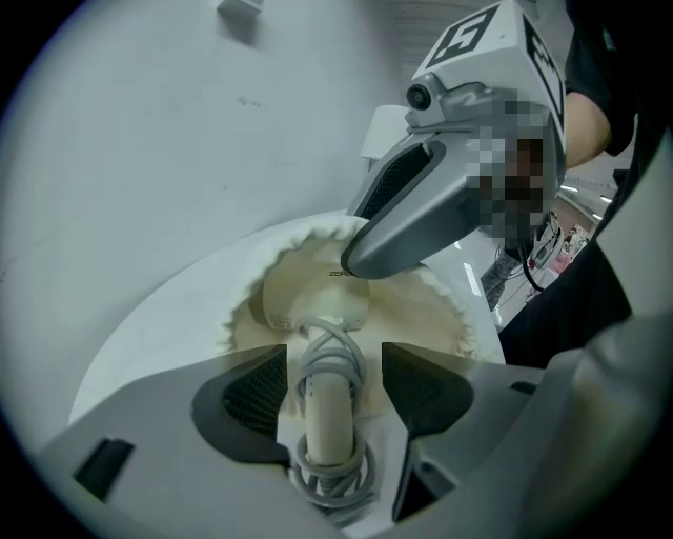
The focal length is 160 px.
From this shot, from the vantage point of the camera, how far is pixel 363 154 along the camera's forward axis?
1.373 feet

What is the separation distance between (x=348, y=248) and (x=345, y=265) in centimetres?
1.1

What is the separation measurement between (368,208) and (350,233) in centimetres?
3.3

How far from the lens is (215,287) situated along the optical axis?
21.3 cm

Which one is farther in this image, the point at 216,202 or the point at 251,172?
the point at 251,172

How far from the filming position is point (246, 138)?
0.257 m

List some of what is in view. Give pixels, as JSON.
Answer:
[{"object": "hair dryer", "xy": [328, 416]}]

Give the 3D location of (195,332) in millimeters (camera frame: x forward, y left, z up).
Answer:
(150, 177, -78)

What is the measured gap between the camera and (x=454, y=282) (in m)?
0.268

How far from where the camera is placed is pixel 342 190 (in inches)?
28.99

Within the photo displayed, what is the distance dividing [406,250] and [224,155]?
14.64 inches

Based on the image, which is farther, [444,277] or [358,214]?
[444,277]

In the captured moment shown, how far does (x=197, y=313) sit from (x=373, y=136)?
1.900 feet

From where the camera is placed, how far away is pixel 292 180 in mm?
433

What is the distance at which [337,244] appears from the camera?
102 mm

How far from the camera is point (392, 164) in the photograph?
111 mm

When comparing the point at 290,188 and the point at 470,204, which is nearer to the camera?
the point at 470,204

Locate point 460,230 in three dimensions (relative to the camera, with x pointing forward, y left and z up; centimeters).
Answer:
(7.8, -7.1, 2.3)
